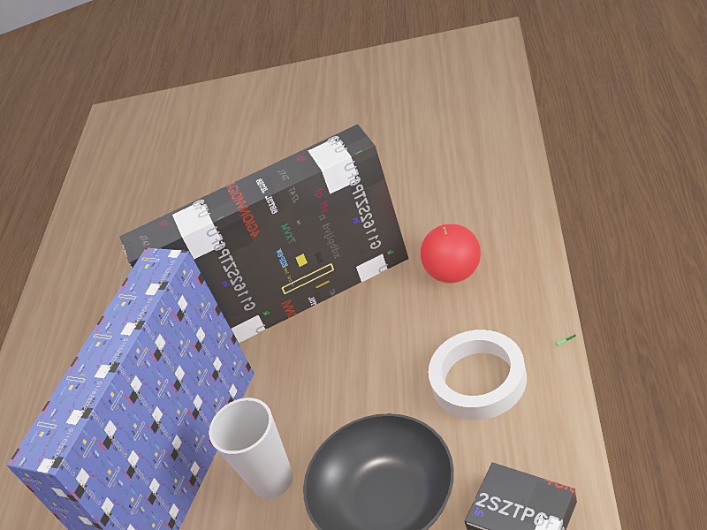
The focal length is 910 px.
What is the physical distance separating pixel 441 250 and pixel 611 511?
357 millimetres

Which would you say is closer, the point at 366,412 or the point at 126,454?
the point at 126,454

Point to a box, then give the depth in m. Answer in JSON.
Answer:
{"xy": [286, 232], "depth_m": 1.060}

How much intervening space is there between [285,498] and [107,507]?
0.639 ft

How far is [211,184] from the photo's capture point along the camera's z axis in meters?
1.381

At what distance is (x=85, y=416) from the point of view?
2.696 feet

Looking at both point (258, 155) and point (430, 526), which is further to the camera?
point (258, 155)

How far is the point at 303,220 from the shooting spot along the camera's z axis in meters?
1.059

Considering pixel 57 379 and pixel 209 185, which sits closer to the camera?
pixel 57 379

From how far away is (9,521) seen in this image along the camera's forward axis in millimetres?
1034

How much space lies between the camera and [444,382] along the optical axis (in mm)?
986

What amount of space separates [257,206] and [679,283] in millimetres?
1413

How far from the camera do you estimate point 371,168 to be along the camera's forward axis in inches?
41.40

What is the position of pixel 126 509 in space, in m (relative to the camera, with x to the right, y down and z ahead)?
(-0.220, 0.237, 0.882)

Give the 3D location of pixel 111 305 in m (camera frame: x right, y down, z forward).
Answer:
(-0.244, 0.041, 0.918)

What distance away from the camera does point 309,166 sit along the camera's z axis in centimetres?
103.6

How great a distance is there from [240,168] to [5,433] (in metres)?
0.513

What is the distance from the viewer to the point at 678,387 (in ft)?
6.361
